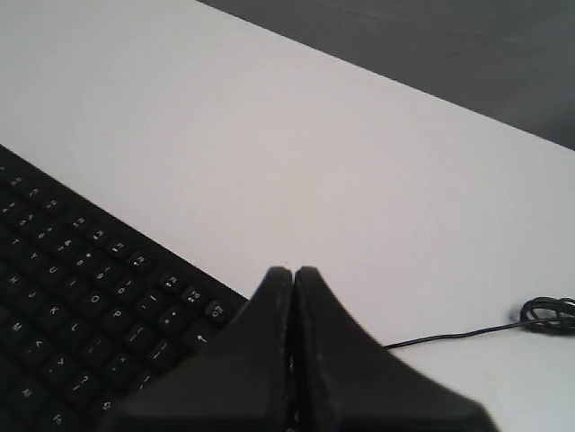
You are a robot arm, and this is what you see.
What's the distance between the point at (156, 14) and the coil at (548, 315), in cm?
About 54.5 centimeters.
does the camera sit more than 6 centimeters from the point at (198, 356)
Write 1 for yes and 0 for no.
1
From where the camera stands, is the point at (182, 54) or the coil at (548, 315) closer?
The coil at (548, 315).
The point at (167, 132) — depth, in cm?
About 43.1 centimeters.
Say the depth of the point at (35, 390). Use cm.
About 24.7 centimeters.
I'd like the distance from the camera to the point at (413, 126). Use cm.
About 48.9 centimeters.
